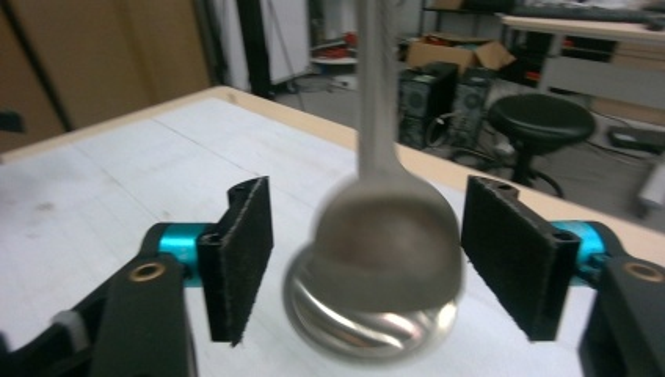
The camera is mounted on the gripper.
### Estimate the camera's range to the blurred bowl seen at (359, 330).
about 25 centimetres

### How far back from the lens is the surface at (417, 104)?
about 169 centimetres

### From the camera's point of view, is the surface at (472, 146) or the surface at (305, 99) farther away?
the surface at (305, 99)

### In terms of distance from the camera, does the surface at (546, 134) exceed the surface at (83, 14)? Return a boolean.
false

### Please tell me the depth of the surface at (60, 51) as seen from the camera.
about 156 centimetres

